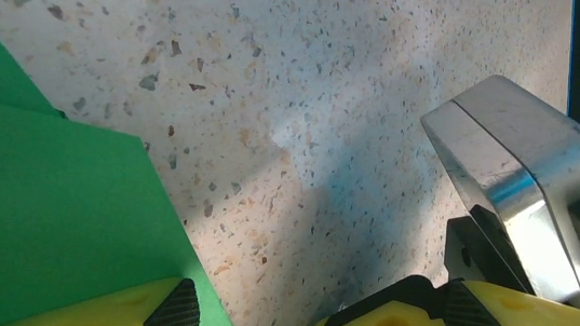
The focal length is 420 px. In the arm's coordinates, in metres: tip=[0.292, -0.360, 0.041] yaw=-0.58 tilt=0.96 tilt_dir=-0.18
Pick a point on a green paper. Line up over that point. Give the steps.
Green paper: at (75, 221)
Spot straight below the gripper: (229, 262)
Gap right in the picture ≈ -0.038 m
Gap up in the picture ≈ 0.023 m
Picture right, in the arm's axes = (cos(yaw), sin(yaw)) = (cos(-0.58), sin(-0.58)) = (0.836, -0.548)
Picture up, in the arm's axes = (-sin(yaw), cos(yaw)) = (0.548, 0.836)
Move = gap right · picture right + gap up · picture up = -0.038 · (0.836, -0.548) + 0.023 · (0.548, 0.836) = (-0.019, 0.040) m
New position = tip + move = (0.292, -0.360) + (-0.019, 0.040) = (0.273, -0.320) m
Distance to move = √((-0.019)² + 0.040²) = 0.044 m
Lined up to begin with (within 0.02 m)? 0.044 ≥ 0.02, so no
